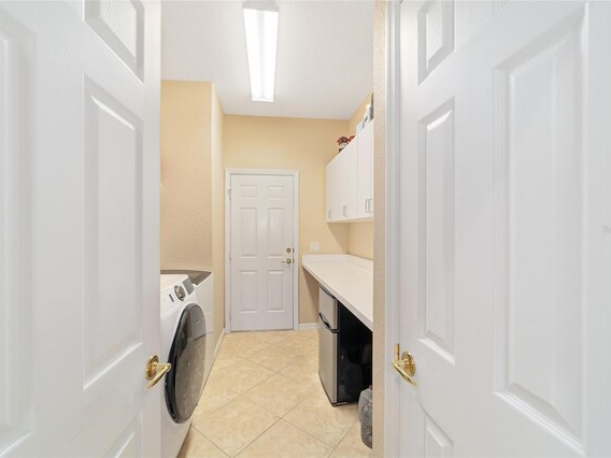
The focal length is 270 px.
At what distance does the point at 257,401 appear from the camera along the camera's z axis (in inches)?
79.8

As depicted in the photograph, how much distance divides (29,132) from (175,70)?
2573 mm

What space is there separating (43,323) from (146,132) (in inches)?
21.8

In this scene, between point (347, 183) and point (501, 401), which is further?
point (347, 183)

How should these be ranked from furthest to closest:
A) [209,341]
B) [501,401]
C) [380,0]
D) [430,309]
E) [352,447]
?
[209,341] > [352,447] > [380,0] > [430,309] > [501,401]

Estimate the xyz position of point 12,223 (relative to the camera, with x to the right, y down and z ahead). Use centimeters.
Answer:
(-44, -1, 38)

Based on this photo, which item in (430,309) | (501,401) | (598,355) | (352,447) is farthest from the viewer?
(352,447)

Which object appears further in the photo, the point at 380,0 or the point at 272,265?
the point at 272,265

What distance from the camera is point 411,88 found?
2.67ft

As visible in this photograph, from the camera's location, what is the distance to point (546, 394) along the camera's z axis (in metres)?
0.44

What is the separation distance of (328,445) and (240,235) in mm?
2448

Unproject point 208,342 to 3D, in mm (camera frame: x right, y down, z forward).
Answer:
(-872, 1009, 2364)

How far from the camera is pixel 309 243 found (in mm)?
3617

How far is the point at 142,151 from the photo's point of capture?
29.0 inches

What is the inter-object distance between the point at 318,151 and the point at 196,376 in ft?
9.73

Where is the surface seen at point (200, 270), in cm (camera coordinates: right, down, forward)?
(-107, 42, 269)

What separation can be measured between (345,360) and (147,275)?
160 centimetres

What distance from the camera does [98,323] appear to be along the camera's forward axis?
21.9 inches

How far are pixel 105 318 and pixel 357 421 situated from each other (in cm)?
186

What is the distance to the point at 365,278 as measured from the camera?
2.55 metres

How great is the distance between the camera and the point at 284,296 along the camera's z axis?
3.57 meters

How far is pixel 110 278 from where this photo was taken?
0.59 metres

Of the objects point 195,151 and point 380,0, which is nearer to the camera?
point 380,0
